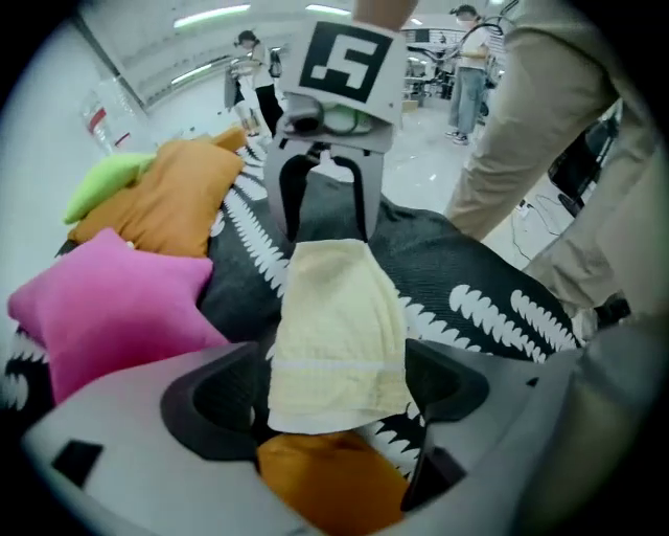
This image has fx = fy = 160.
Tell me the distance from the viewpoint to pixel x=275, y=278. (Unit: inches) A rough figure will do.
9 inches
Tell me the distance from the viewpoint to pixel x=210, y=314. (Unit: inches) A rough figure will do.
8 inches
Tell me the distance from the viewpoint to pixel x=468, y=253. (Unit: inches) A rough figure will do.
8 inches
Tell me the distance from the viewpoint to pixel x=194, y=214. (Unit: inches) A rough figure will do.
11 inches
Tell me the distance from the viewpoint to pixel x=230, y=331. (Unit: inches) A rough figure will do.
8 inches
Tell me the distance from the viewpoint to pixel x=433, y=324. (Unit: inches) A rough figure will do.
7 inches
